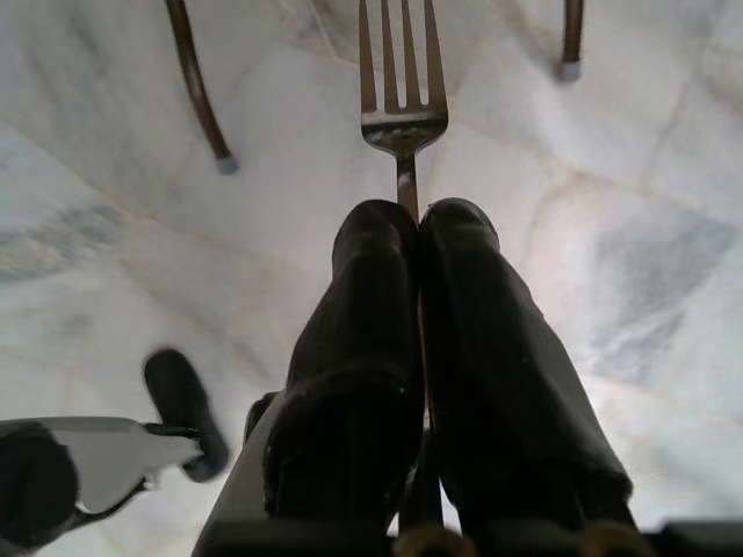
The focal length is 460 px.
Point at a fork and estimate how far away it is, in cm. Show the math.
Position in the image: (398, 130)
Opposite edges: (361, 112), (446, 109)
Size in the image = √((446 - 361)² + (112 - 109)²) = 85 px
Physical size ≈ 2.2 cm
Distance from the camera = focal length · physical size / size in the image = 460 · 2.2 / 85 = 11.9 cm
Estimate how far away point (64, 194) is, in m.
0.618
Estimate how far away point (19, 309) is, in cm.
63.1
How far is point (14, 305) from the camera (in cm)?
63.1
